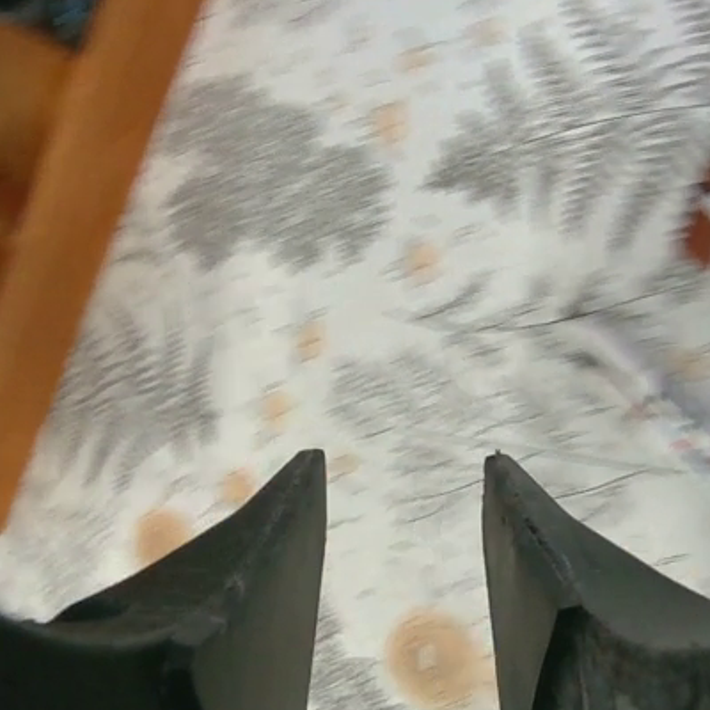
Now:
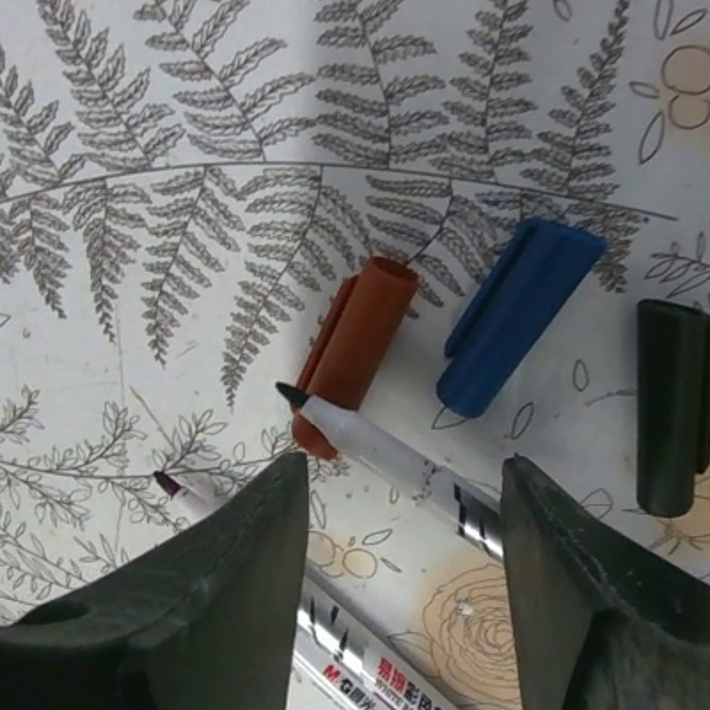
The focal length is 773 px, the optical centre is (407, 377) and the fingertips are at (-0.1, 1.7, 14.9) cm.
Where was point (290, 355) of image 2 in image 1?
[659, 224]
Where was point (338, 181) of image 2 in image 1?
[698, 115]
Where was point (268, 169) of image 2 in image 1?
[655, 114]
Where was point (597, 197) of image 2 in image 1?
out of view
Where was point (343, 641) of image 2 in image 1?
[696, 420]
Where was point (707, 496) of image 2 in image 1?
out of view
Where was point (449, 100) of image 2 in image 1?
out of view
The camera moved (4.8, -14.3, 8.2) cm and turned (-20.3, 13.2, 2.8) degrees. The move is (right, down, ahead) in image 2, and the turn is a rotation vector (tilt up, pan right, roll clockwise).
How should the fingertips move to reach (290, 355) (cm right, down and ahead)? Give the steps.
Match in image 1: (659, 224)
Lens distortion: small
Without the rotation = (659, 224) rotated by (20.3, -13.2, -2.8) degrees = (478, -91)
Shift in y = -91 - 355 = -446 px
Pixels from centre = -91 - 377 = -468 px
Depth = (focal length * move down - pixels from centre * move ahead) / shift = (773 * (-14.3) - (-468) * 8.2) / (-446) = (-11053.9 - (-3837.6)) / (-446) = -7216.3 / (-446) = 16.2 cm
Right of the camera = (x - centre x) * depth / focal length = (290 - 407) * 16.2 / 773 = -2.5 cm
Down from the camera = (y - centre y) * depth / focal length = (355 - 377) * 16.2 / 773 = -0.5 cm
Offset = (right, down, depth) - fingertips = (-2.5, -0.5, 16.2) - (-0.1, 1.7, 14.9) = (-2.4, -2.2, 1.3) cm
Is that point where the fingertips would close? no
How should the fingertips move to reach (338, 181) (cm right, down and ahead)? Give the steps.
Match in image 1: (698, 115)
Lens distortion: small
Without the rotation = (698, 115) rotated by (20.3, -13.2, -2.8) degrees = (523, -232)
Shift in y = -232 - 181 = -413 px
Pixels from centre = -232 - 377 = -609 px
Depth = (focal length * move down - pixels from centre * move ahead) / shift = (773 * (-14.3) - (-609) * 8.2) / (-413) = (-11053.9 - (-4993.8)) / (-413) = -6060.1 / (-413) = 14.7 cm
Right of the camera = (x - centre x) * depth / focal length = (338 - 407) * 14.7 / 773 = -1.3 cm
Down from the camera = (y - centre y) * depth / focal length = (181 - 377) * 14.7 / 773 = -3.7 cm
Offset = (right, down, depth) - fingertips = (-1.3, -3.7, 14.7) - (-0.1, 1.7, 14.9) = (-1.2, -5.4, -0.2) cm
Is that point where the fingertips would close? no
